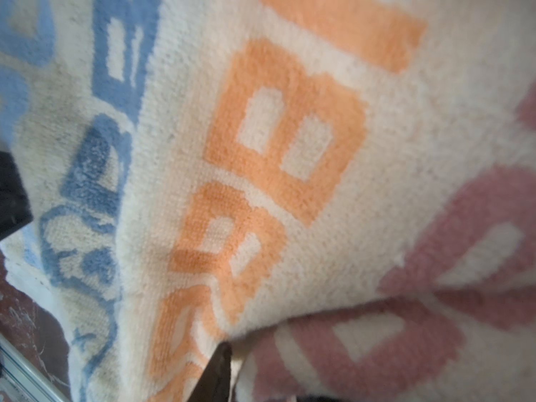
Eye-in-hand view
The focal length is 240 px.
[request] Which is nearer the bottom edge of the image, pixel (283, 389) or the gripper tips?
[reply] Pixel (283, 389)
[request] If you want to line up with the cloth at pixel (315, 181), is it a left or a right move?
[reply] Right!
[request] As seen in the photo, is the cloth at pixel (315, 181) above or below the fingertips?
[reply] Above
